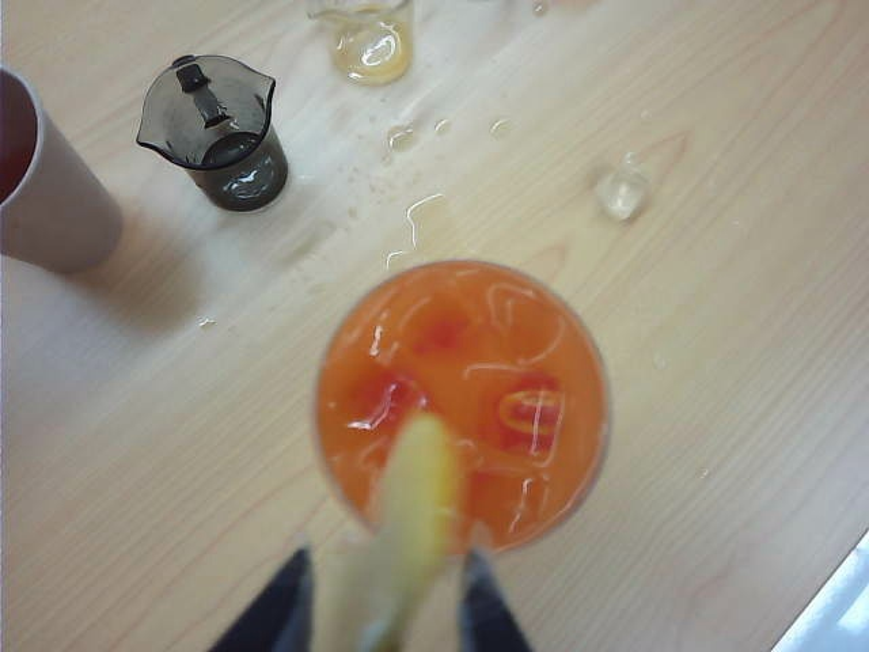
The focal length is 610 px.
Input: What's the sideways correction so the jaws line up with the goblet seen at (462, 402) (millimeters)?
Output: Right 12mm
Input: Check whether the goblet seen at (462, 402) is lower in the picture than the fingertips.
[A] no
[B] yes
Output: [A] no
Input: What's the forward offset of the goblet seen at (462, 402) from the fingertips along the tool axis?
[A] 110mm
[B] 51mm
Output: [B] 51mm
